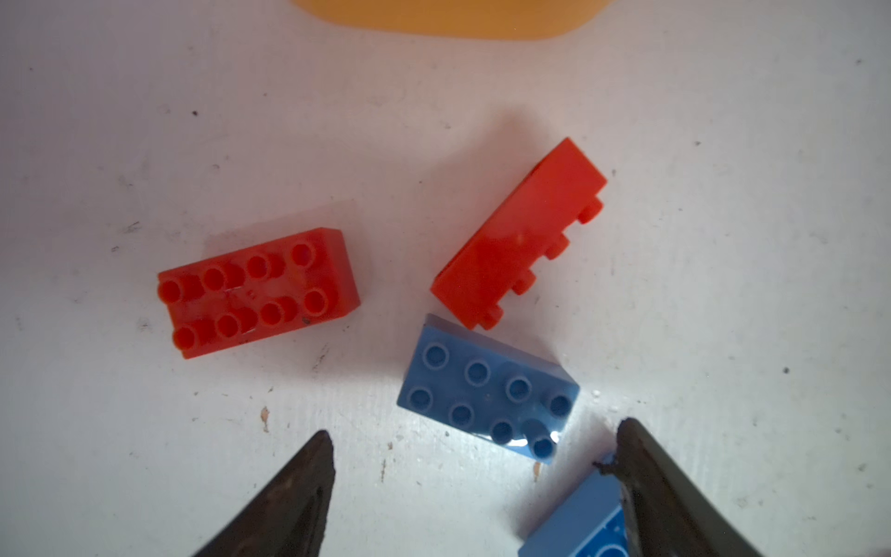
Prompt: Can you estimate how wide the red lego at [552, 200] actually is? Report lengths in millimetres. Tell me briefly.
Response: I'd estimate 21 mm.

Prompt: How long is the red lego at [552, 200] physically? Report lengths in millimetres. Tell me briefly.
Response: That's around 63 mm.

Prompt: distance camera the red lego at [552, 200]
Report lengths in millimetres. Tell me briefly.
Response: Its depth is about 101 mm.

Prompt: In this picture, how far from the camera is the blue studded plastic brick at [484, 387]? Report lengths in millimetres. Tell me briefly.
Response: It's about 119 mm away.

